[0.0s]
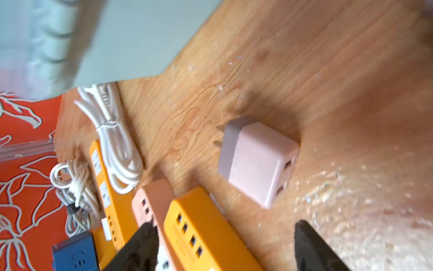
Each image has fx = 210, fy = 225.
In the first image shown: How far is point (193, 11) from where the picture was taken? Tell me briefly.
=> Close to 5.8 in.
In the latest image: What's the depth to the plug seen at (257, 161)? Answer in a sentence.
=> That's 5.3 in.
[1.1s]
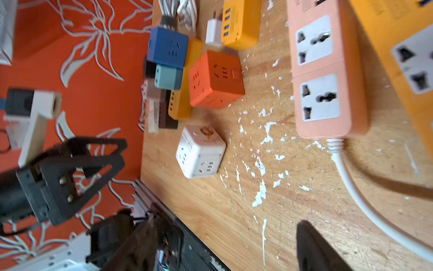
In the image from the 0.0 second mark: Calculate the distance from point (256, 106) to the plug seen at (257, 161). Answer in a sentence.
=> They're about 1.7 in apart.
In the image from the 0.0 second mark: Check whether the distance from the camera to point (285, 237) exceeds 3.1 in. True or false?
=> true
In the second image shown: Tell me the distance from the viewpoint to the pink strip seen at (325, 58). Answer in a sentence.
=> The pink strip seen at (325, 58) sits about 6.7 in away.
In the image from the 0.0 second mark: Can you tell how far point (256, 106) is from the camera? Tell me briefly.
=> About 6.2 in.
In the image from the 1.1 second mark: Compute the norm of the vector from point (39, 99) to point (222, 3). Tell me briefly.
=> 12.0 in or so.
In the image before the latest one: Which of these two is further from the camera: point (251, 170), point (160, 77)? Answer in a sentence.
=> I think point (160, 77).
